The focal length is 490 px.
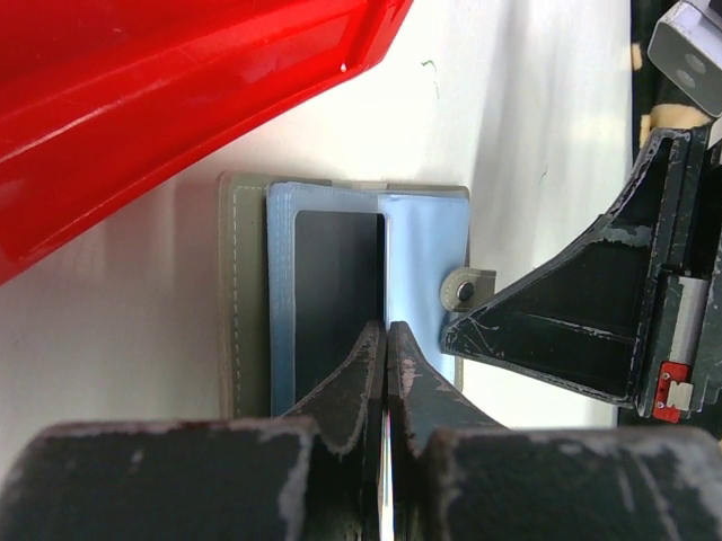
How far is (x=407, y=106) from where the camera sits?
0.653 feet

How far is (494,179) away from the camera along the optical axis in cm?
25.9

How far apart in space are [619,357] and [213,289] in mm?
144

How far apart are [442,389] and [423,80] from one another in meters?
0.155

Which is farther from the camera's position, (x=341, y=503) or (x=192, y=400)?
(x=192, y=400)

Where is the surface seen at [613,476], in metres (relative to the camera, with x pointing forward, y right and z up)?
(0.030, 0.016, -0.013)

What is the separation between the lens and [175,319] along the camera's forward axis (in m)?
0.131

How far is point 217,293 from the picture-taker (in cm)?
14.0

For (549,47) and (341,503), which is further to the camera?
(549,47)

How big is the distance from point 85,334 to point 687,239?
183mm

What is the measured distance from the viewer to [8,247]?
0.074 meters

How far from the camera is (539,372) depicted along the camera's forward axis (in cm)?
18.9

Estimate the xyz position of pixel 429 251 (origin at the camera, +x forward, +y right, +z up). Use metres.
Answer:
(0.200, 0.028, 0.008)

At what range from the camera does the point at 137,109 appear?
82mm

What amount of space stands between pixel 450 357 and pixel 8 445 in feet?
0.537

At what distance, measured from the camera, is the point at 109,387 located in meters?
0.120

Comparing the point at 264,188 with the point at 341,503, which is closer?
the point at 341,503

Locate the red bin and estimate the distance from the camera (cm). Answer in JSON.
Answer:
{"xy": [78, 135], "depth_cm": 7.5}
